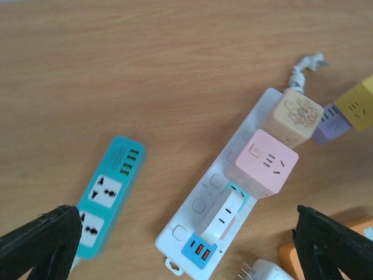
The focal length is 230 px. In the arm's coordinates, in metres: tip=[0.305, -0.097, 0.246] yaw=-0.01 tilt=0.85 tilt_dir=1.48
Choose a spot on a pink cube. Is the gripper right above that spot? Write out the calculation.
Pink cube: pixel (265, 162)
Where the gripper would land: (171, 229)
Gap right in the image ≈ 0.104 m
Gap up in the image ≈ 0.072 m
Image right, in the arm's axes = (cos(yaw), sin(yaw)) = (cos(-0.01), sin(-0.01)) = (1.000, -0.010)
Image up, in the arm's axes = (-sin(yaw), cos(yaw)) = (0.010, 1.000)
Move = gap right × image right + gap up × image up = 0.104 × (1.000, -0.010) + 0.072 × (0.010, 1.000) = (0.105, 0.071) m
Target = tip + move = (0.305, -0.097) + (0.105, 0.071) = (0.410, -0.026) m
Distance to move = √(0.105² + 0.071²) = 0.127 m
Lined up (within 0.02 m)? 0.127 ≥ 0.02, so no
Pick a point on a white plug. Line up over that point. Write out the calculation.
White plug: pixel (226, 211)
Where the gripper would land: (171, 229)
Gap right in the image ≈ 0.056 m
Gap up in the image ≈ 0.018 m
Image right, in the arm's axes = (cos(yaw), sin(yaw)) = (cos(-0.01), sin(-0.01)) = (1.000, -0.010)
Image up, in the arm's axes = (-sin(yaw), cos(yaw)) = (0.010, 1.000)
Move = gap right × image right + gap up × image up = 0.056 × (1.000, -0.010) + 0.018 × (0.010, 1.000) = (0.056, 0.017) m
Target = tip + move = (0.305, -0.097) + (0.056, 0.017) = (0.361, -0.080) m
Distance to move = √(0.056² + 0.017²) = 0.059 m
Already lined up (within 0.02 m)? 0.059 ≥ 0.02, so no
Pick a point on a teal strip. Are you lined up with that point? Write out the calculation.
Teal strip: pixel (108, 195)
Where the gripper would land: (171, 229)
Gap right in the image ≈ -0.082 m
Gap up in the image ≈ 0.039 m
Image right, in the arm's axes = (cos(yaw), sin(yaw)) = (cos(-0.01), sin(-0.01)) = (1.000, -0.010)
Image up, in the arm's axes = (-sin(yaw), cos(yaw)) = (0.010, 1.000)
Move = gap right × image right + gap up × image up = -0.082 × (1.000, -0.010) + 0.039 × (0.010, 1.000) = (-0.082, 0.040) m
Target = tip + move = (0.305, -0.097) + (-0.082, 0.040) = (0.223, -0.057) m
Distance to move = √((-0.082)² + 0.040²) = 0.091 m
Lined up (within 0.02 m)? 0.091 ≥ 0.02, so no
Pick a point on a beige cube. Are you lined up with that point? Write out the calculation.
Beige cube: pixel (298, 116)
Where the gripper would land: (171, 229)
Gap right in the image ≈ 0.156 m
Gap up in the image ≈ 0.136 m
Image right, in the arm's axes = (cos(yaw), sin(yaw)) = (cos(-0.01), sin(-0.01)) = (1.000, -0.010)
Image up, in the arm's axes = (-sin(yaw), cos(yaw)) = (0.010, 1.000)
Move = gap right × image right + gap up × image up = 0.156 × (1.000, -0.010) + 0.136 × (0.010, 1.000) = (0.157, 0.134) m
Target = tip + move = (0.305, -0.097) + (0.157, 0.134) = (0.462, 0.037) m
Distance to move = √(0.157² + 0.134²) = 0.206 m
Lined up (within 0.02 m)? 0.206 ≥ 0.02, so no
